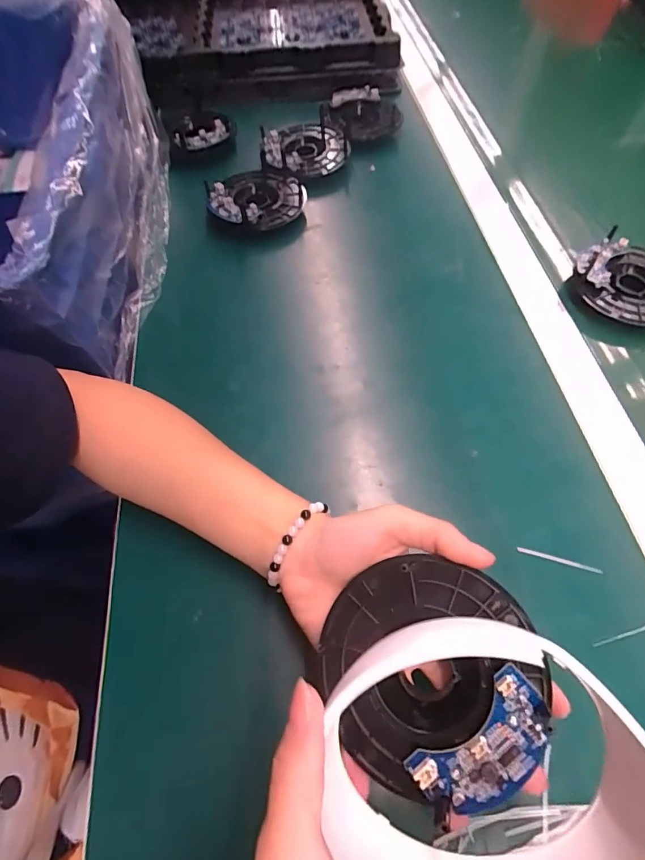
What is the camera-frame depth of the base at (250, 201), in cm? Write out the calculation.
Edge pixels: (206, 204), (306, 199)
Physical size across the line of sight ≈ 10.4 cm
Size in pixels = √((306 - 206)² + (204 - 199)²) = 100 px
Focal length ≈ 440 px
Depth = focal length · physical size / size in pixels = 440 · 10.4 / 100 = 45.8 cm
